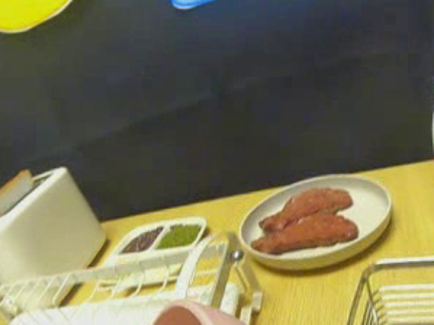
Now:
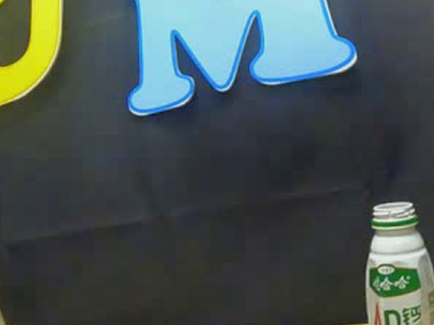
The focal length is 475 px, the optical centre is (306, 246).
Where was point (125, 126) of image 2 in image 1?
[172, 21]
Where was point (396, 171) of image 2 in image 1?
[432, 36]
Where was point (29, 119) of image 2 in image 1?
[70, 31]
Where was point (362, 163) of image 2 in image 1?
[400, 31]
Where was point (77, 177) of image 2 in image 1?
[136, 73]
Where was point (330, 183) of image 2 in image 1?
[373, 48]
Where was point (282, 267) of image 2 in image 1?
[342, 126]
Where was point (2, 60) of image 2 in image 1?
out of view
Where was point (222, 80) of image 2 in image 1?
out of view
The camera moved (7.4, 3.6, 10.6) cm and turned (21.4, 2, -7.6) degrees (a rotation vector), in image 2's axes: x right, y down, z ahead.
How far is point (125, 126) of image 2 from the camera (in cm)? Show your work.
Same point in image 1: (172, 21)
Lens distortion: too large to triangulate
Depth: about 64.8 cm
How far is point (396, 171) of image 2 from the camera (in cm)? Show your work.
Same point in image 1: (432, 36)
Lens distortion: too large to triangulate
Depth: about 59.9 cm
